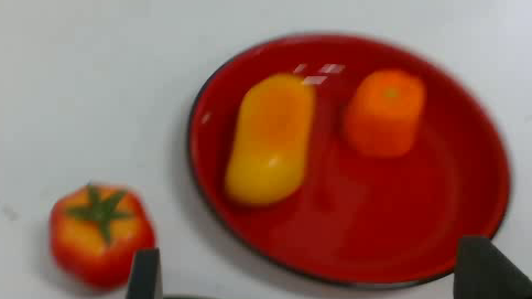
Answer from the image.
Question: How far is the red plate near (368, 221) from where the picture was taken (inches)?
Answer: 20.1 in

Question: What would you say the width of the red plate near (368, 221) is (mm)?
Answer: 244 mm

